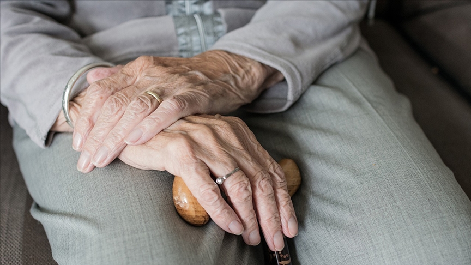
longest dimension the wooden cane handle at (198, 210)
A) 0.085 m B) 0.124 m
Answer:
B
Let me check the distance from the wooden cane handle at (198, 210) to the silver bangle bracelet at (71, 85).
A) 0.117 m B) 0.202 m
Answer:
B
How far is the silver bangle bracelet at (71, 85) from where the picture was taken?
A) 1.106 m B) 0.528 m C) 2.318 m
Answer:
B
